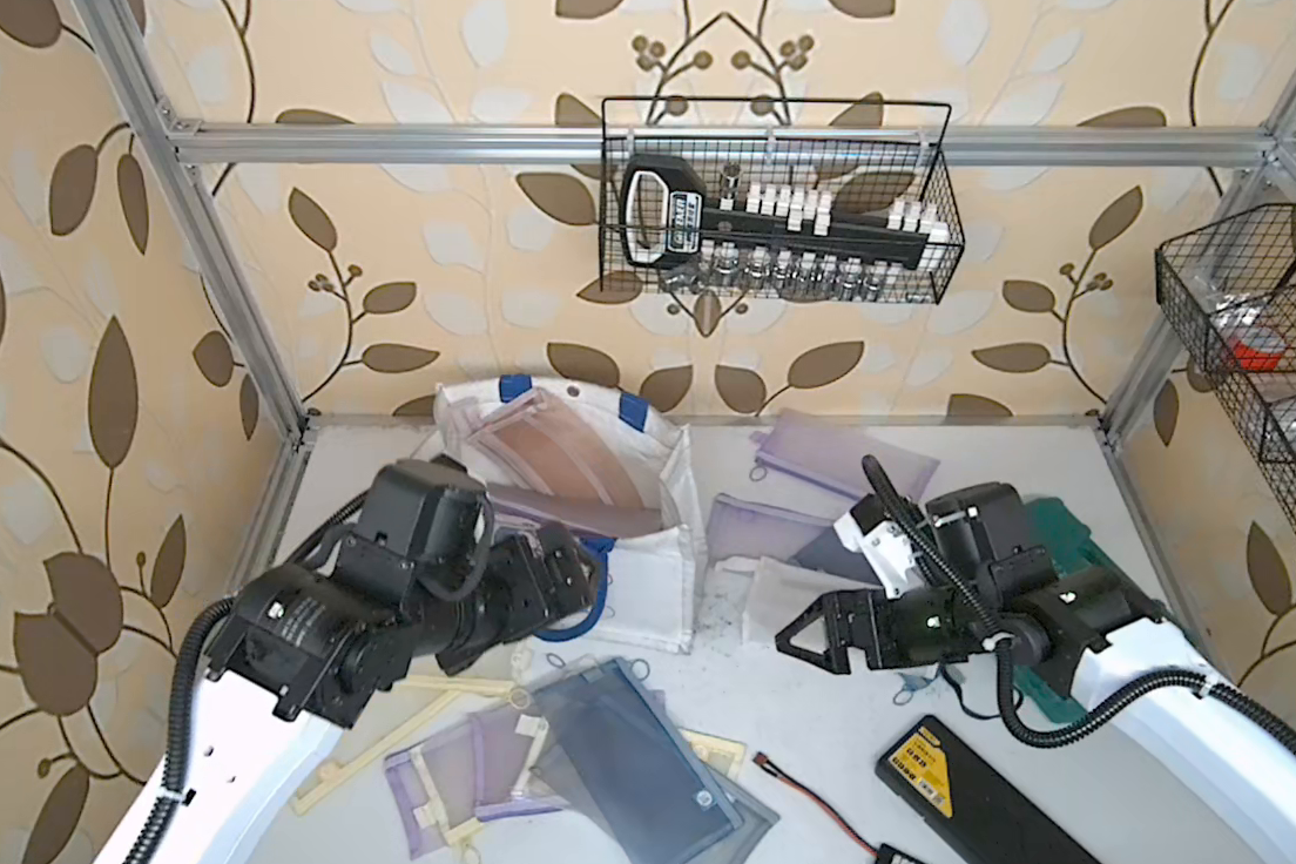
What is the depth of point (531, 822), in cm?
88.1
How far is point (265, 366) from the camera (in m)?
1.182
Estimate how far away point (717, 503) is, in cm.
113.9
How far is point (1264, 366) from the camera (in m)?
0.842
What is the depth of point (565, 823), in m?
0.879
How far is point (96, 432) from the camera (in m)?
0.848
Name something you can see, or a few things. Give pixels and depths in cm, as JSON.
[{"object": "pink mesh pouch", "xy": [533, 426], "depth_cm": 96.6}, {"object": "aluminium frame", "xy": [1277, 170], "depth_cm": 92.8}, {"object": "purple mesh pouch", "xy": [737, 525], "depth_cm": 113.5}]
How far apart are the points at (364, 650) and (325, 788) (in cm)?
53.9
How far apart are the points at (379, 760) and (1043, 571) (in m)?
0.681
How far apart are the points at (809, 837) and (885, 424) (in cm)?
62.4
